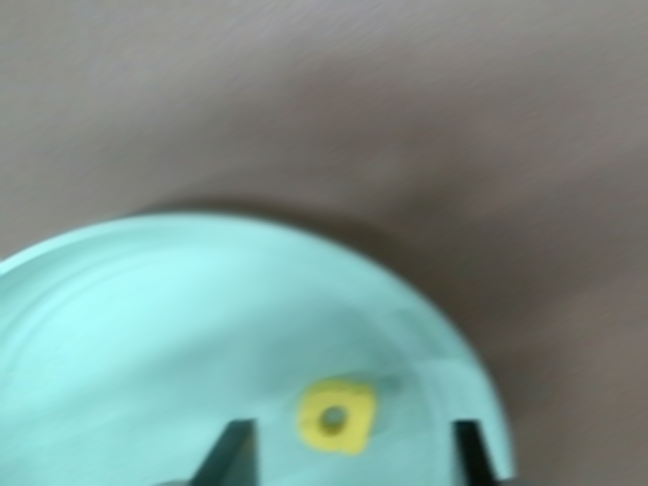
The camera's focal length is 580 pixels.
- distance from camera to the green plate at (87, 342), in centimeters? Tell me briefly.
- Around 19.3 centimeters.
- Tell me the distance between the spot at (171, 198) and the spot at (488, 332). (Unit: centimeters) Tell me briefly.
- It's about 11.4 centimeters.
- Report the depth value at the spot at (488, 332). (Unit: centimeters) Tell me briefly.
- I'd estimate 19.7 centimeters.
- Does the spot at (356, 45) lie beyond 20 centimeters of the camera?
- No.
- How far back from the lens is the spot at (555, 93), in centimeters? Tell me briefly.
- Depth: 17.2 centimeters.
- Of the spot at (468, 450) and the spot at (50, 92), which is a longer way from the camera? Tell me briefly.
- The spot at (50, 92), it's more distant.
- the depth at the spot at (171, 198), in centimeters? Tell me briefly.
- That's 18.6 centimeters.
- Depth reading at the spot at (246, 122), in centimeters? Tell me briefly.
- Estimated at 17.8 centimeters.
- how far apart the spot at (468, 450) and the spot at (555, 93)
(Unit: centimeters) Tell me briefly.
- 10.9 centimeters or so.
